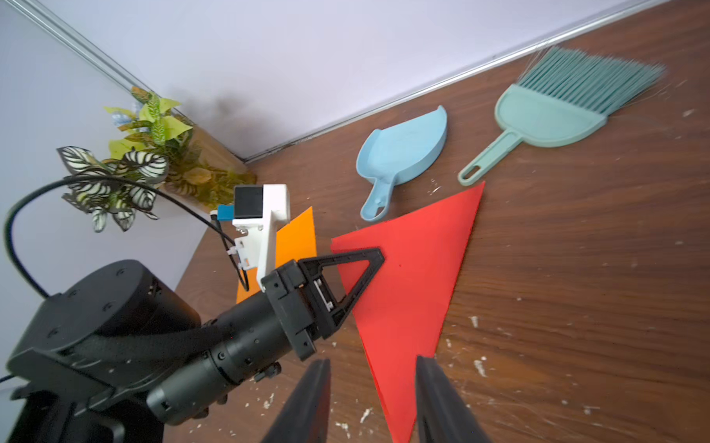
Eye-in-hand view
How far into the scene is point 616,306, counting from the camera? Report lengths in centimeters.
Approximately 19.2 cm
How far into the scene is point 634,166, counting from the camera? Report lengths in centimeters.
Approximately 22.7 cm
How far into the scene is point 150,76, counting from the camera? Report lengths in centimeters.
Approximately 65.2 cm
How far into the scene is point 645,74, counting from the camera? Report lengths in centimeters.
Approximately 25.2 cm
